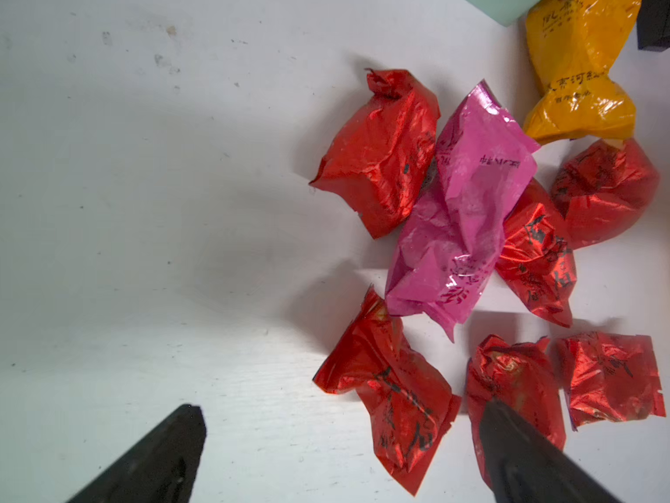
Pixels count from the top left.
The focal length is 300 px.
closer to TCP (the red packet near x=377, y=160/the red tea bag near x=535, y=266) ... The red packet.
